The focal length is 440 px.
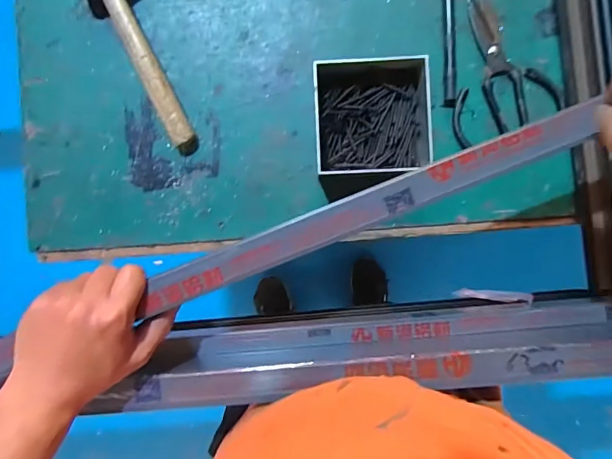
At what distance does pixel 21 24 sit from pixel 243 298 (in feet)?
2.688

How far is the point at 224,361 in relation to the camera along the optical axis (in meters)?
0.460

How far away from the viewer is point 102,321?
0.343m

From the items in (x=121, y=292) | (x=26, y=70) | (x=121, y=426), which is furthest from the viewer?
(x=121, y=426)

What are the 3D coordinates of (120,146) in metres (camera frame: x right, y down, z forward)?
(-0.226, -0.102, 0.522)

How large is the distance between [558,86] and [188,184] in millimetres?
446

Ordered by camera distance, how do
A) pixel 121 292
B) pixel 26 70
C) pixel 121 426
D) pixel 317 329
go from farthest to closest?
pixel 121 426 → pixel 26 70 → pixel 317 329 → pixel 121 292

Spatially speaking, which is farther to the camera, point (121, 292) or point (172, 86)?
point (172, 86)

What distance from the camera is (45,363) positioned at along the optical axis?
0.343 m

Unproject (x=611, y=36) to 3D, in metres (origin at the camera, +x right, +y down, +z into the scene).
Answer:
(0.319, -0.202, 0.453)

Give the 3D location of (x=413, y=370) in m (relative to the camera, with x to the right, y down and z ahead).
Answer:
(0.095, 0.124, 0.403)

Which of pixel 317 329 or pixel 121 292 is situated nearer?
pixel 121 292

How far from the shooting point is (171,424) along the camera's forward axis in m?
1.404

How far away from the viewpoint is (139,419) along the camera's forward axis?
133.4cm

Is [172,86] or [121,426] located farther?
[121,426]

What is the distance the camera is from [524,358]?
0.399m

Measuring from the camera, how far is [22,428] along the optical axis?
1.061 ft

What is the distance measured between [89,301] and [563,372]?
40.6 centimetres

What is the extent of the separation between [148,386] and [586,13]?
59.8 centimetres

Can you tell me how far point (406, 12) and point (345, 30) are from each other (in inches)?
2.93

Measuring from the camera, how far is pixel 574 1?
0.491m

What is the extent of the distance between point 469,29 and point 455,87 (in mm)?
69

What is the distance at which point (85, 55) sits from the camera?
0.522 meters
